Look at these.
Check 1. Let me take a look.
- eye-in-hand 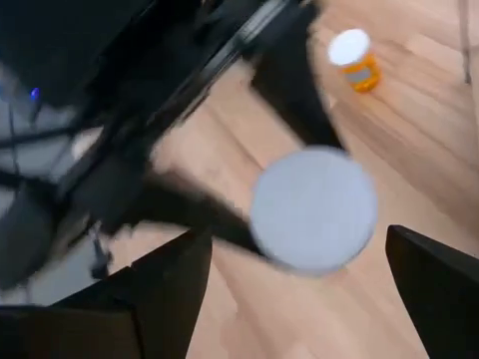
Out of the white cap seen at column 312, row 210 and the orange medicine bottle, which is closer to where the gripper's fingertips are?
white cap
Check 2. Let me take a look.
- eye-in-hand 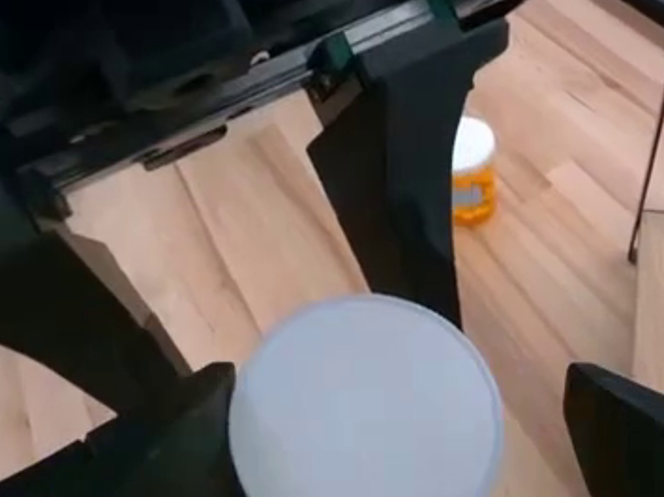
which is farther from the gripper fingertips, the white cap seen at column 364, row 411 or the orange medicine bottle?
orange medicine bottle
